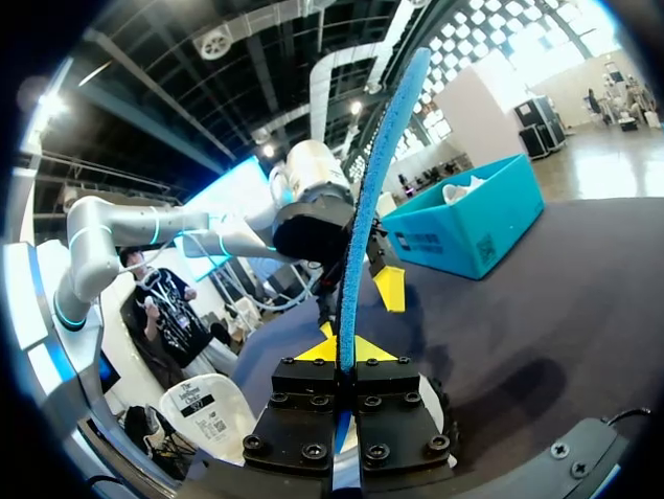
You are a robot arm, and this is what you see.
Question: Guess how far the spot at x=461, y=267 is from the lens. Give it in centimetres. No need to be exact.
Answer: 35 centimeters

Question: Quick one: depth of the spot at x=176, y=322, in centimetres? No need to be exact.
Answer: 119 centimeters

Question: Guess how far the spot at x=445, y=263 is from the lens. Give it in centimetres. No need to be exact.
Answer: 40 centimeters

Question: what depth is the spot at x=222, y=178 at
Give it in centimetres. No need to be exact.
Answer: 164 centimeters

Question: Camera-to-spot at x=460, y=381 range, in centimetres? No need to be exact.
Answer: 18 centimeters

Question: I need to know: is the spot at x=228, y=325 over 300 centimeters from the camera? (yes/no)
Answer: yes

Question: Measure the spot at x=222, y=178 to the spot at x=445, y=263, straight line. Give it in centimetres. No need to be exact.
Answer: 181 centimeters

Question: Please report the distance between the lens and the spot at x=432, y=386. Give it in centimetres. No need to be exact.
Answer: 13 centimeters

